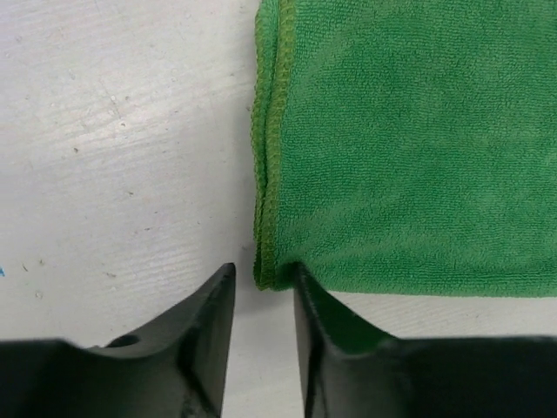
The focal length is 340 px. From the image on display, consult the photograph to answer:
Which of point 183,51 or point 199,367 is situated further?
point 183,51

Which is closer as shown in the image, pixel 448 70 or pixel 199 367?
pixel 199 367

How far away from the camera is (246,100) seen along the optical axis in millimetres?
144

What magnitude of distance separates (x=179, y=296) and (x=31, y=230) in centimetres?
7.1

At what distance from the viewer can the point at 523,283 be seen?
0.536 ft

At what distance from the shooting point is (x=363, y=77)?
13.7cm

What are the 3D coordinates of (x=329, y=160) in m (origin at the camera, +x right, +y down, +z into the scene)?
(0.019, -0.022, 0.144)

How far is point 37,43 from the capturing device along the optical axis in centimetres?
13.1

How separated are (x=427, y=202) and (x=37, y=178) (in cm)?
17.0

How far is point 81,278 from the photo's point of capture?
0.511 feet

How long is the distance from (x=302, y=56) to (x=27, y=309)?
0.551ft

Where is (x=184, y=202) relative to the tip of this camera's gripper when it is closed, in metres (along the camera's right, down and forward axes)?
(-0.036, -0.029, 0.004)

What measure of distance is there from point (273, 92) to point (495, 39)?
0.308ft

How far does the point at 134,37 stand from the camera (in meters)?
0.134

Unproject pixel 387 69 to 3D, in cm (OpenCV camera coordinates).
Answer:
(4.2, -5.8, 13.8)

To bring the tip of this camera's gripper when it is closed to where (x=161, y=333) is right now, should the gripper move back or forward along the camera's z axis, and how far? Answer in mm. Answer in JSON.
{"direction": "back", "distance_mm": 72}

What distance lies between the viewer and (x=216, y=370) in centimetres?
10.8

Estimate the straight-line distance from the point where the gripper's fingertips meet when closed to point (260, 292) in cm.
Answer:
2.4

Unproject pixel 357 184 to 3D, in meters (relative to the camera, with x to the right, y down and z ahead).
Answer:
(0.032, -0.012, 0.148)

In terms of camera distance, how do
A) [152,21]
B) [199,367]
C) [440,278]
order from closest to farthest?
[199,367], [152,21], [440,278]

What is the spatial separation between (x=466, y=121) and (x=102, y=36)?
15.5 cm

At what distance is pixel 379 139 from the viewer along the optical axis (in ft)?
0.473

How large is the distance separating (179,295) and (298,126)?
0.317 feet

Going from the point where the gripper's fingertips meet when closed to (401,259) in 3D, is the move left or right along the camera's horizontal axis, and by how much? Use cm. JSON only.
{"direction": "right", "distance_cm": 6.2}

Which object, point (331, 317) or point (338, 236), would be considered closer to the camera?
point (331, 317)

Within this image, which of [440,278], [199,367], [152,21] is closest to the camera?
[199,367]

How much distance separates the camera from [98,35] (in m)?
0.133
